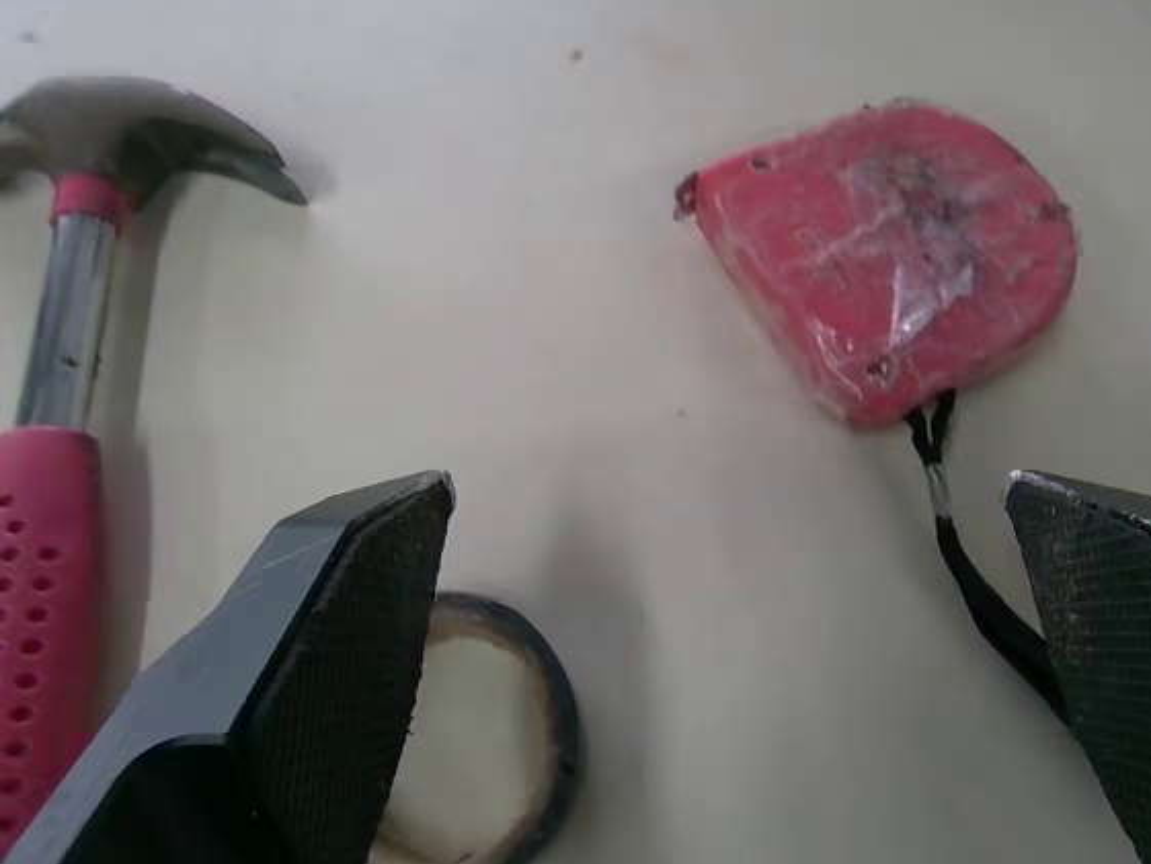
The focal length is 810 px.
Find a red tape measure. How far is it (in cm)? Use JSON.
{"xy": [891, 253], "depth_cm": 13.7}
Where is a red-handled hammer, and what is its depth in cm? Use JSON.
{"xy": [60, 415], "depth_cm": 12.9}
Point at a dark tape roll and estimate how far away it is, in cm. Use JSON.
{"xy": [462, 756], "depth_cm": 11.6}
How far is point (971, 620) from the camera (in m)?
0.125
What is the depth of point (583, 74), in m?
0.179
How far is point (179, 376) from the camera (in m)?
0.143
